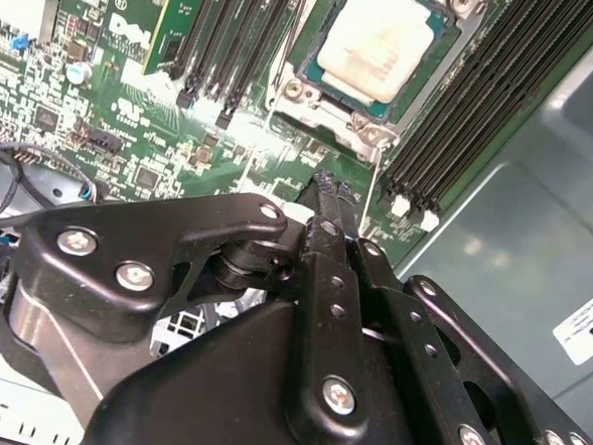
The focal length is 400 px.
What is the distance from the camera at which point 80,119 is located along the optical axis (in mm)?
209

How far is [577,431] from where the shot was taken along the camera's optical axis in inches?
3.44

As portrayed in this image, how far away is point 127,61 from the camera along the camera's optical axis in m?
0.195

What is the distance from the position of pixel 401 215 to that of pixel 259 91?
10.0 cm

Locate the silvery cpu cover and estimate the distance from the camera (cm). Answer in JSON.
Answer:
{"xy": [368, 131], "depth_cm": 20.6}

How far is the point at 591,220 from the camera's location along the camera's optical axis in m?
0.153

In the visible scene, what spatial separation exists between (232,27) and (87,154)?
0.108 meters

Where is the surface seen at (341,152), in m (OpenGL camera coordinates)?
(0.025, 0.038, -0.219)

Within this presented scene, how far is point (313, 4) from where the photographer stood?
7.06 inches

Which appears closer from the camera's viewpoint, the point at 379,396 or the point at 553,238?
the point at 379,396

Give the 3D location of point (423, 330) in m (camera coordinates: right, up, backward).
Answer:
(0.029, -0.025, -0.091)

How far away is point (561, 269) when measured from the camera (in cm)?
15.6

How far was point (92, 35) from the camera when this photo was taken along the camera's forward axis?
0.614 feet

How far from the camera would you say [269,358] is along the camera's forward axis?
0.231 feet

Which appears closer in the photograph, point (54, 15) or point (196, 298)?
point (196, 298)

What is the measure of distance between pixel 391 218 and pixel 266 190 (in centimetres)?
7.7

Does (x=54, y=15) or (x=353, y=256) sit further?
(x=54, y=15)

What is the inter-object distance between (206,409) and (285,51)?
17.1 cm
